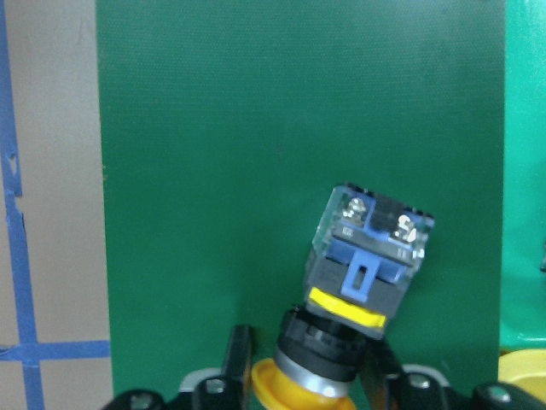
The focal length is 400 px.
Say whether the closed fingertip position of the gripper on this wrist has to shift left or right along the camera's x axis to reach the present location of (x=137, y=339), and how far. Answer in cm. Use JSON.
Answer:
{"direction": "left", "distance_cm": 6.4}

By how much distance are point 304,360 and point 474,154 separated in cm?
9.6

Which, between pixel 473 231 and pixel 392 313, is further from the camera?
pixel 473 231

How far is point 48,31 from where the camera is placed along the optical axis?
212mm

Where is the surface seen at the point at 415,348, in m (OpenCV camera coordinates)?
(0.054, 0.055, 0.152)

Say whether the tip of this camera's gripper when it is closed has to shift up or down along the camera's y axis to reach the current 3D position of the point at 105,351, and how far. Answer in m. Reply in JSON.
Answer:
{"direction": "down", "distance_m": 0.025}

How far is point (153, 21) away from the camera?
0.143 metres

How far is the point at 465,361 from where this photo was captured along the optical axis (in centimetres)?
15.2

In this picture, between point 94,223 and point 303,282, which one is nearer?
point 303,282

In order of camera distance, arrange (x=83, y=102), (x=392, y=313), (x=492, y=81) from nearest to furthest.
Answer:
(x=392, y=313) → (x=492, y=81) → (x=83, y=102)

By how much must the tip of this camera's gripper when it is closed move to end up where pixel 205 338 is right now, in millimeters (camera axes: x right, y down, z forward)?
(-38, -7, -8)

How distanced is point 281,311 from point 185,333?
3.7cm

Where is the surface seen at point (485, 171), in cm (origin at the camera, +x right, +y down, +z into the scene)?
(7.8, -1.3, 14.7)

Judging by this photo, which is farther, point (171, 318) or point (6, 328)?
point (6, 328)

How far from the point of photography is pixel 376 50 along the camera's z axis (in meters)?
0.144

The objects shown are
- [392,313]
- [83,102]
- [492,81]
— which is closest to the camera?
[392,313]

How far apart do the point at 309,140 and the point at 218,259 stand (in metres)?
0.056

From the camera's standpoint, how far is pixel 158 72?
0.475 feet

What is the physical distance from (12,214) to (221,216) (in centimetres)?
14.3

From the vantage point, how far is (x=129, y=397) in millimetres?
103

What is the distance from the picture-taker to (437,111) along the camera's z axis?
5.73 inches

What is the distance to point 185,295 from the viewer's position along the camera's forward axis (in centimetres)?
15.1

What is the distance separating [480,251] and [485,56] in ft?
0.235

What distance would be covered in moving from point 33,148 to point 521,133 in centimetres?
26.7

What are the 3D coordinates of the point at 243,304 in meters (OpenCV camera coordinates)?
(-0.012, 0.038, 0.151)

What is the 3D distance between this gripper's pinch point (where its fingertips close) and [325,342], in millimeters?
41

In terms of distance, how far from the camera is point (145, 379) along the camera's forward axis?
0.153 meters
